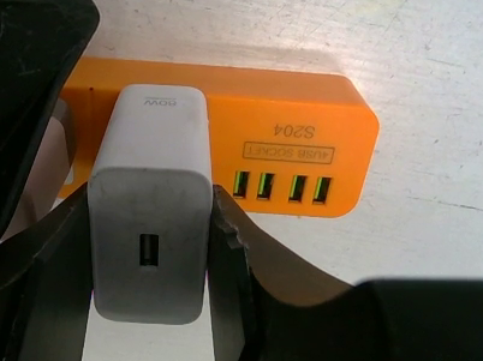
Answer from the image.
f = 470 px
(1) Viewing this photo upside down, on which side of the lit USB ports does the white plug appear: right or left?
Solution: right
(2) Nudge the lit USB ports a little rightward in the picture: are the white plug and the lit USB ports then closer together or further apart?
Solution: further apart
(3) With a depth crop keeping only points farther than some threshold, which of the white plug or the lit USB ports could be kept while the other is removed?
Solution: the lit USB ports
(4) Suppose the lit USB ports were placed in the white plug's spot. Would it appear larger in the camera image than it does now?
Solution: yes
